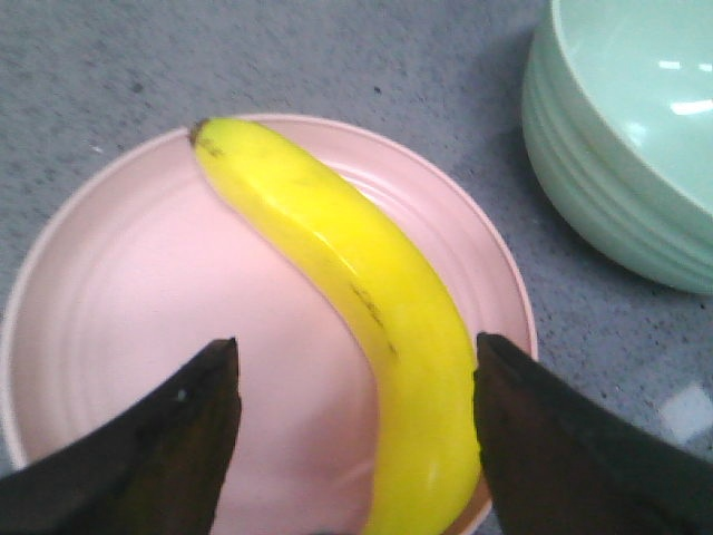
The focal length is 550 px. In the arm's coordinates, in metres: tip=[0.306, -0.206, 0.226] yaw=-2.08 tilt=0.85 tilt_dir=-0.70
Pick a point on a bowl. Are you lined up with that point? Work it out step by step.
Bowl: pixel (617, 88)
Going straight down, the gripper lands at: (285, 454)
Error right in the image ≈ 0.175 m
Error up in the image ≈ 0.208 m
Image right, in the arm's axes = (cos(yaw), sin(yaw)) = (cos(-2.08), sin(-2.08)) = (-0.487, -0.873)
Image up, in the arm's axes = (-sin(yaw), cos(yaw)) = (0.873, -0.487)
Move = error right × image right + error up × image up = 0.175 × (-0.487, -0.873) + 0.208 × (0.873, -0.487) = (0.096, -0.254) m
New position = tip + move = (0.306, -0.206) + (0.096, -0.254) = (0.402, -0.460) m
Distance to move = √(0.096² + (-0.254)²) = 0.272 m
Lined up (within 0.02 m)? 0.272 ≥ 0.02, so no
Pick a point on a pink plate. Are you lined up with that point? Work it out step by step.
Pink plate: pixel (145, 270)
Going straight down, the gripper lands at: (285, 454)
Error right in the image ≈ -0.063 m
Error up in the image ≈ 0.069 m
Image right, in the arm's axes = (cos(yaw), sin(yaw)) = (cos(-2.08), sin(-2.08)) = (-0.487, -0.873)
Image up, in the arm's axes = (-sin(yaw), cos(yaw)) = (0.873, -0.487)
Move = error right × image right + error up × image up = -0.063 × (-0.487, -0.873) + 0.069 × (0.873, -0.487) = (0.091, 0.021) m
New position = tip + move = (0.306, -0.206) + (0.091, 0.021) = (0.397, -0.185) m
Distance to move = √(0.091² + 0.021²) = 0.093 m
Lined up (within 0.02 m)? 0.093 ≥ 0.02, so no
